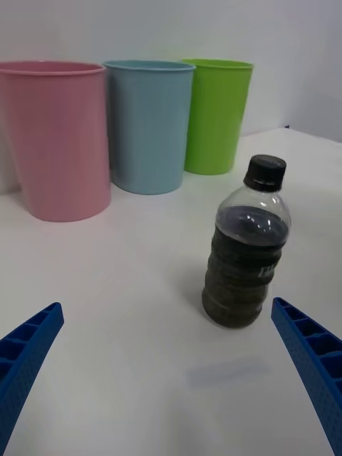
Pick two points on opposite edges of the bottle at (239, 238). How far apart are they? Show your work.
Real size ≈ 6.1 cm
Edge pixels: (214, 233), (281, 248)
Apparent size = √((281 - 214)² + (248 - 233)²) = 69 px
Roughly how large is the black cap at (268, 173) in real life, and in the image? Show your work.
Real size ≈ 2.8 cm
Edge pixels: (248, 169), (282, 177)
Apparent size = √((282 - 248)² + (177 - 169)²) = 35 px
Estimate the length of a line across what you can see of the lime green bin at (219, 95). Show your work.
Real size ≈ 26.1 cm
Edge pixels: (218, 60), (218, 174)
Apparent size = 174 - 60 = 114 px
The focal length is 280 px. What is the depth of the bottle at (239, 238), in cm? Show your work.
Depth = focal length × real size / apparent size = 280 × 6.1 / 69 = 24.8 cm
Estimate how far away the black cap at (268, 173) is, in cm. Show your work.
Depth = focal length × real size / apparent size = 280 × 2.8 / 35 = 22.4 cm
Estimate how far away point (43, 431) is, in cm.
22.3
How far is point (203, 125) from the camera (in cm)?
58.5
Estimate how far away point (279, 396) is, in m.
0.25
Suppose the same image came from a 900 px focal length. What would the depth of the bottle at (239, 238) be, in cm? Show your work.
Depth = focal length × real size / apparent size = 900 × 6.1 / 69 = 79.6 cm
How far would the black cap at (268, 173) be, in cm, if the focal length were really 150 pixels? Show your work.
Depth = focal length × real size / apparent size = 150 × 2.8 / 35 = 12.0 cm
